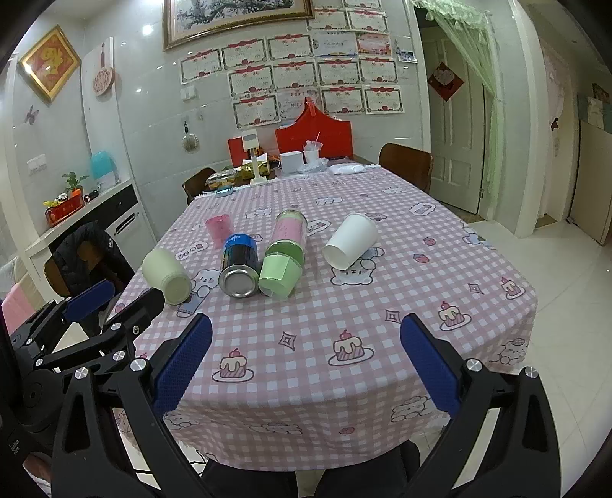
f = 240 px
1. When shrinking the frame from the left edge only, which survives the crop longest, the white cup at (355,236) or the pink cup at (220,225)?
the white cup
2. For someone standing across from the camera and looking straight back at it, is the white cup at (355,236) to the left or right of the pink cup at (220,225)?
left
